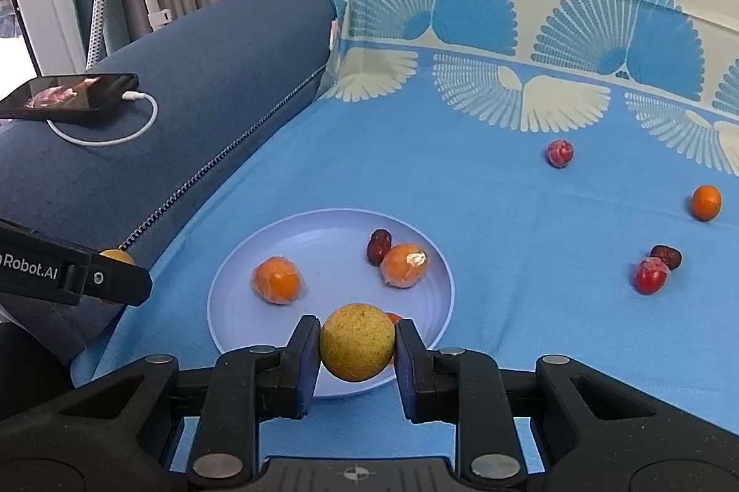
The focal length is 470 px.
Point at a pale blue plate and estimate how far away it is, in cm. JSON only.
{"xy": [325, 241], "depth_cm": 43.2}
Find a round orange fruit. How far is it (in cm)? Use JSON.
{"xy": [276, 281], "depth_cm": 36.4}
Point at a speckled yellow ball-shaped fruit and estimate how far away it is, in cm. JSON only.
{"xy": [356, 335], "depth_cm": 12.5}
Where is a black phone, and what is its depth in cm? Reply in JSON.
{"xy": [77, 99], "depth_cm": 37.0}
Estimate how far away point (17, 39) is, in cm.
169.9
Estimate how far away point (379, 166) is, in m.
0.534
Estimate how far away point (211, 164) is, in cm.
49.4
